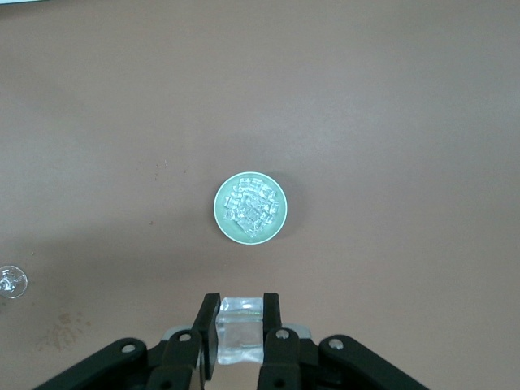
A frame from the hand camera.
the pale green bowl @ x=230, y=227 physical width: 5.3 inches
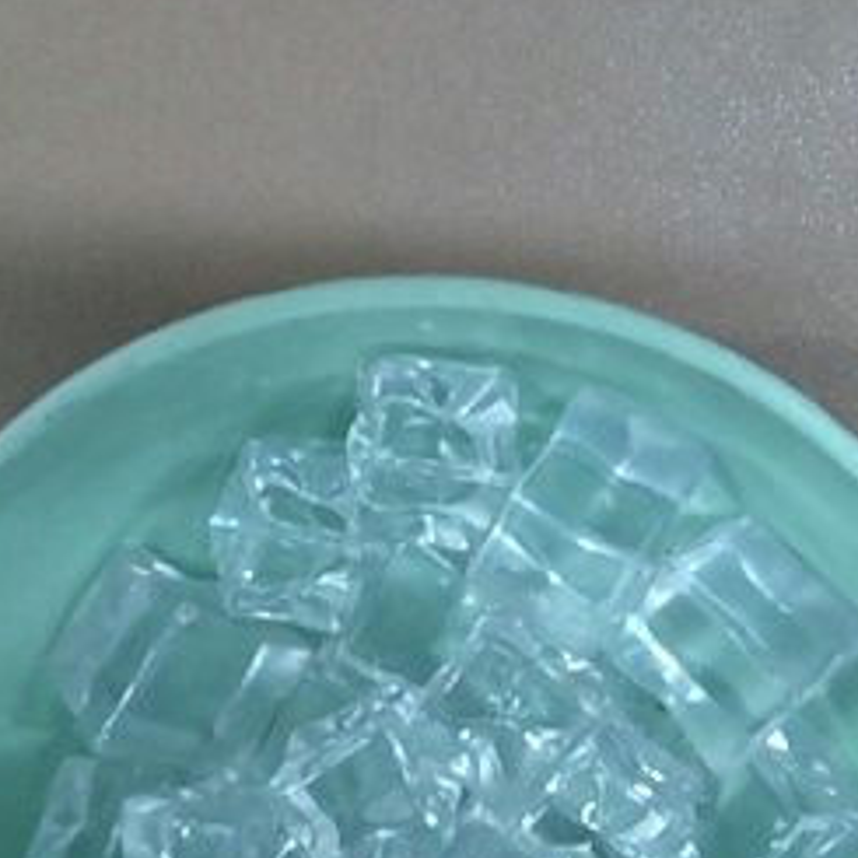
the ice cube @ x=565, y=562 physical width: 0.7 inches
